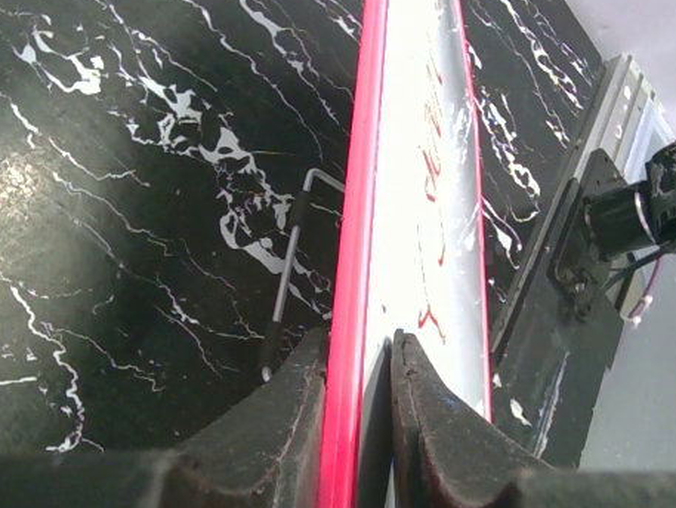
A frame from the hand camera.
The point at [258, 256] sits 14.8 in from the camera.
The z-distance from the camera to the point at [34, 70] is 12.7 in.
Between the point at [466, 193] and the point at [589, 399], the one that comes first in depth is the point at [466, 193].
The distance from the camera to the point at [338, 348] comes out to 4.6 in.
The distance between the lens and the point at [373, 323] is 4.9 in.
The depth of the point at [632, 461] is 22.5 in.
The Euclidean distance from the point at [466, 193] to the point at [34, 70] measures 8.7 in.
